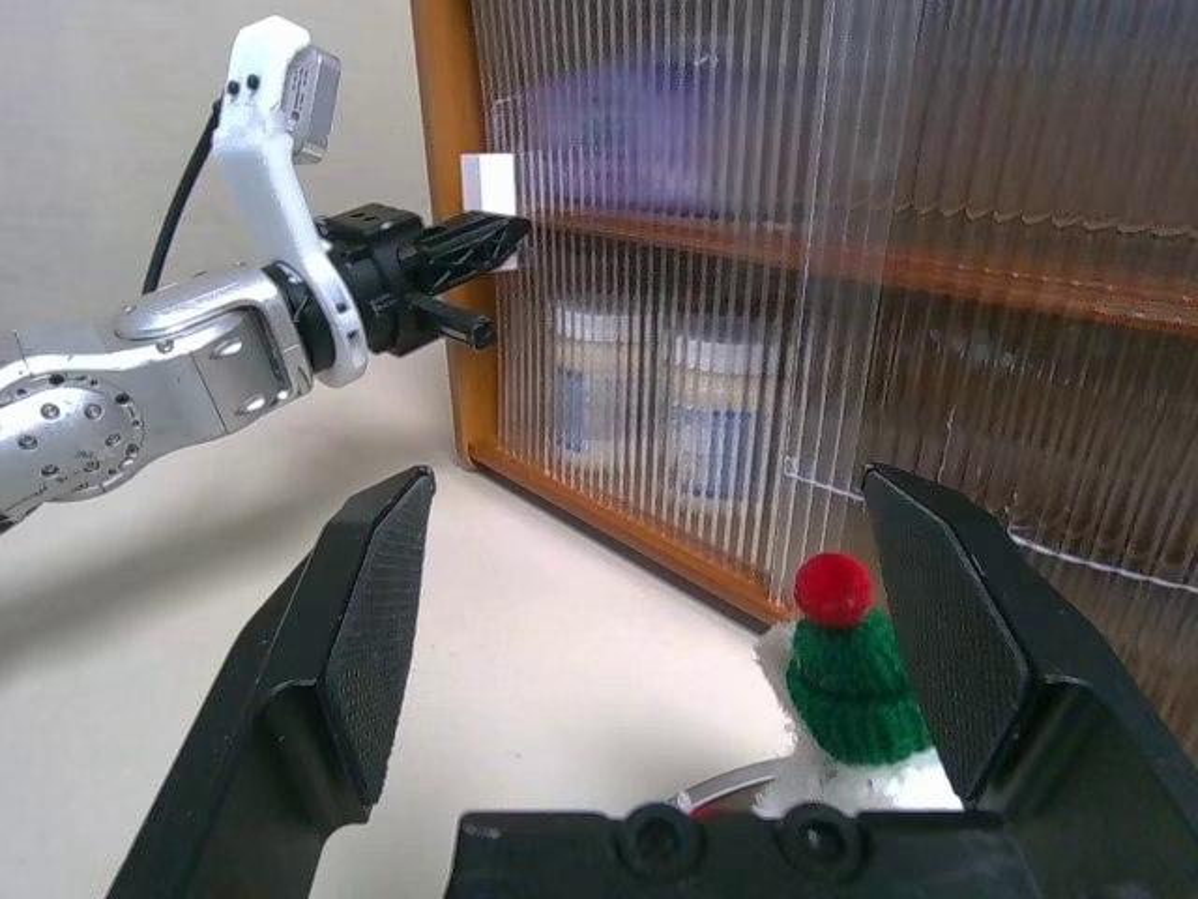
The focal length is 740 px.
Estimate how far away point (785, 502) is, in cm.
27.6
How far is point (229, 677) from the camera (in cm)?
6.8
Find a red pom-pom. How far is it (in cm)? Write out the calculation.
Location: (833, 589)
Endpoints: (794, 590), (871, 590)
Span in pixels = 871 - 794 = 77 px
Physical span ≈ 1.4 cm
Depth = focal length * physical span / span in pixels = 740 * 1.4 / 77 = 13.5 cm
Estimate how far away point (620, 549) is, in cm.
37.8
